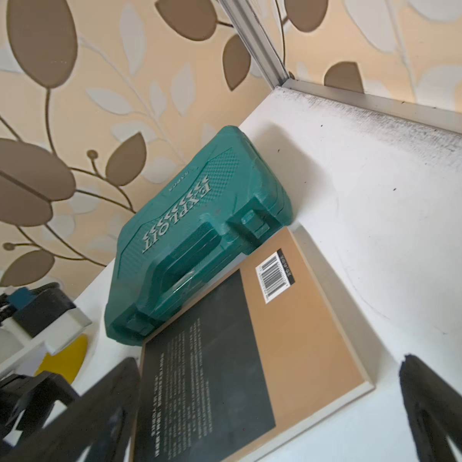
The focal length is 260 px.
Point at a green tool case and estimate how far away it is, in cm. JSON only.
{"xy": [223, 206], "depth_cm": 27.0}
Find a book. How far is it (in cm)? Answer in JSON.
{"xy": [251, 366], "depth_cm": 20.0}
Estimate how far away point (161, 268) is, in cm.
30.0
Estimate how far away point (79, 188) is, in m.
0.499
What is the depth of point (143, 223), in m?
0.372
